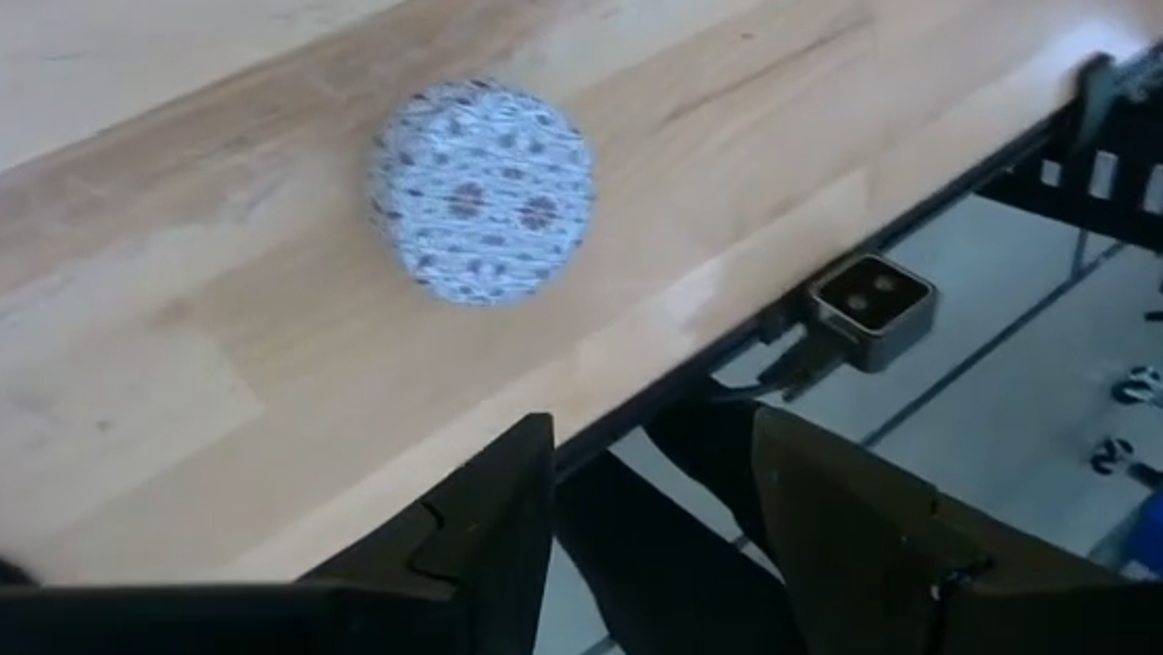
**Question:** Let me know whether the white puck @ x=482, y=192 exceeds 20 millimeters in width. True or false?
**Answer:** True.

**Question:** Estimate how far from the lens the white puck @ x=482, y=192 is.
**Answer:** Roughly 176 millimeters.

